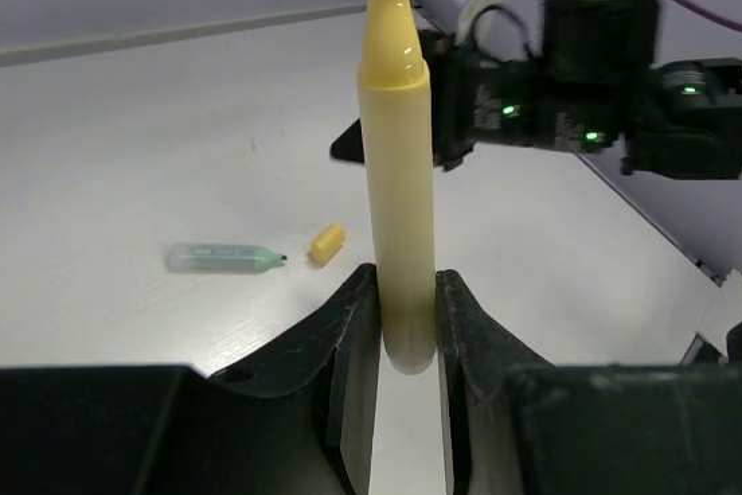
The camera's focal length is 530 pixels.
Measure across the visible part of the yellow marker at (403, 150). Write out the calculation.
Actual size: about 1.4 cm
Edge pixels: (364, 152), (430, 149)
Size in pixels = sqrt((430 - 364)^2 + (152 - 149)^2) = 66 px
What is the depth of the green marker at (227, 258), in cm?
46.3
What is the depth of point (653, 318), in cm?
67.9
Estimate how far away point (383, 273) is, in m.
0.128
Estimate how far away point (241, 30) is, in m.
0.717
